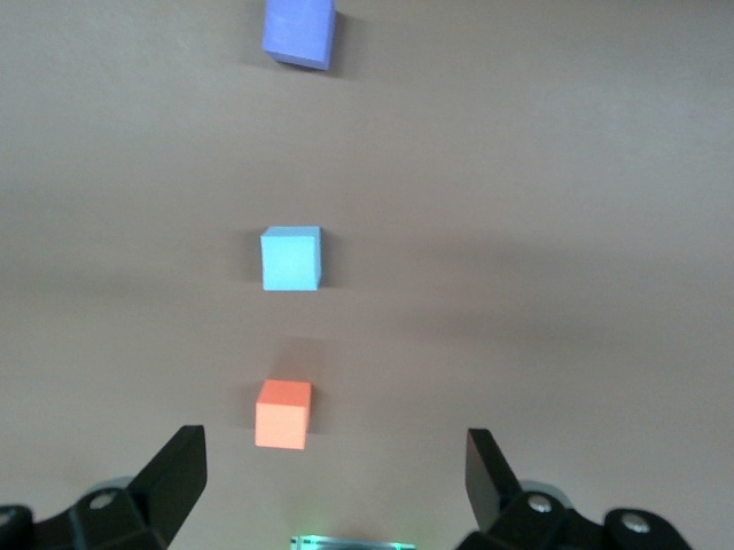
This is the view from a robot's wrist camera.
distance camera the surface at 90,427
Approx. 61.5 centimeters.
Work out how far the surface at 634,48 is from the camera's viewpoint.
Approx. 49.0 centimeters.
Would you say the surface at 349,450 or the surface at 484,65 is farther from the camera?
The surface at 349,450.
